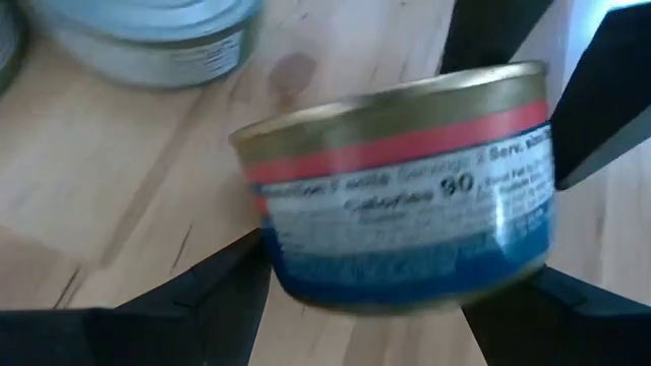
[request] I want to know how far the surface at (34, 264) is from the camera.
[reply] 4.0 inches
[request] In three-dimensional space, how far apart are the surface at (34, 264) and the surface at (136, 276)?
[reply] 1.1 inches
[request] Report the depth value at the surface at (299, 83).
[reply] 5.8 inches
